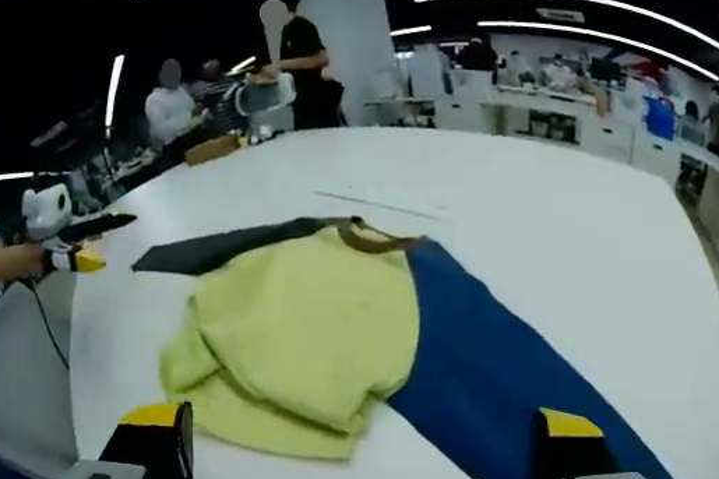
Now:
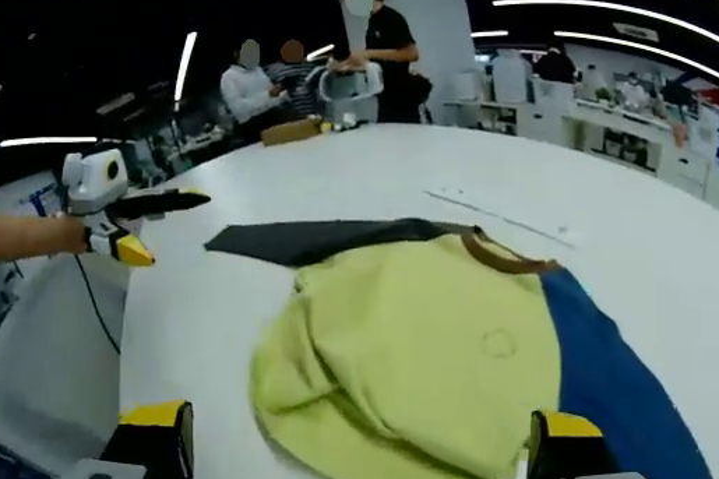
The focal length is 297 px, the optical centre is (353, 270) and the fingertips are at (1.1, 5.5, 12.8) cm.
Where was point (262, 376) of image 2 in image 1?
[171, 364]
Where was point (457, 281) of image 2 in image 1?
[331, 267]
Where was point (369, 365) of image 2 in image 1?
[243, 343]
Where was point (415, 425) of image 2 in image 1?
[280, 388]
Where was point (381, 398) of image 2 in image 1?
[251, 369]
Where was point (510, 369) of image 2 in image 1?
[372, 334]
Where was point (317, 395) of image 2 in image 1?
[207, 373]
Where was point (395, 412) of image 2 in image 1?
[263, 379]
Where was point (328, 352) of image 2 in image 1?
[210, 337]
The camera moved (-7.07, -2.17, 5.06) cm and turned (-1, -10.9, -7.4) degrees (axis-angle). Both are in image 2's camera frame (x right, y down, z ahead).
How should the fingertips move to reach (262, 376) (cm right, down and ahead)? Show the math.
In image 1: (171, 364)
Lens distortion: too large to triangulate
Depth ≈ 23.2 cm
Right of the camera ≈ -7.7 cm
Down from the camera ≈ 9.0 cm
Offset = (right, down, depth) − fingertips = (-7.7, 9.0, 23.2) − (1.1, 5.5, 12.8) = (-8.8, 3.5, 10.4) cm
Between the fingers? no
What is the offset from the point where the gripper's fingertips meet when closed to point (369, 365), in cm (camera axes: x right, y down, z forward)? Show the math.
In image 1: (243, 343)
Lens distortion: too large to triangulate
Depth ≈ 21.6 cm
Right of the camera ≈ 1.2 cm
Down from the camera ≈ 7.2 cm
Offset = (right, down, depth) − fingertips = (1.2, 7.2, 21.6) − (1.1, 5.5, 12.8) = (0.1, 1.7, 8.8) cm
Between the fingers? no
